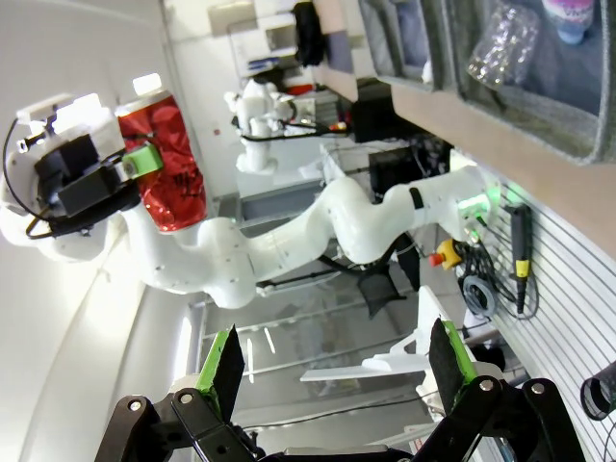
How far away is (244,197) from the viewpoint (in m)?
5.964

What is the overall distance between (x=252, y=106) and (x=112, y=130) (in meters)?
1.773

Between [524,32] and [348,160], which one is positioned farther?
[348,160]

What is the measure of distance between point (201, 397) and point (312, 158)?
283.3 cm

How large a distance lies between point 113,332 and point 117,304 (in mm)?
236

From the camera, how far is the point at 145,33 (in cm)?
360.1

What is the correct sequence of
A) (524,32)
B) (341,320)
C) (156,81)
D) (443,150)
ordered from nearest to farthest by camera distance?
(524,32), (443,150), (341,320), (156,81)

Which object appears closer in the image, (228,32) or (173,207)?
(173,207)

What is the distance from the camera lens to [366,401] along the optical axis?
2745 mm

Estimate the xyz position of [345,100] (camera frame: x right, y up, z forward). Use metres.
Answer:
(0.228, 0.819, 1.937)

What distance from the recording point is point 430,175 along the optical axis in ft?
8.666

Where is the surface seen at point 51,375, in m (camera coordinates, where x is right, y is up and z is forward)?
(-1.352, -0.713, 1.435)

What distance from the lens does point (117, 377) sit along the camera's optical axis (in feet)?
6.742

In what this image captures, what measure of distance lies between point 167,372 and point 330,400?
56.69 inches

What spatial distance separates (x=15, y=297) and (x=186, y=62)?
4.530 m

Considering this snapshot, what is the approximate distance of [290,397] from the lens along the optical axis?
9.337 ft

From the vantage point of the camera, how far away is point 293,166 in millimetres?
2822

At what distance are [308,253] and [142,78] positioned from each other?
148.02 inches

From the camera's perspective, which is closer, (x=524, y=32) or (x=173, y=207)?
(x=173, y=207)

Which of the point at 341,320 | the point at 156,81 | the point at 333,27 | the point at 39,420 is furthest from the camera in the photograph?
the point at 156,81

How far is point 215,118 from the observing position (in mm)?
5251

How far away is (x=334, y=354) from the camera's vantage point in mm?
3176

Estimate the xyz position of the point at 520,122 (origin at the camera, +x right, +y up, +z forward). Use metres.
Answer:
(0.274, 0.152, 0.376)
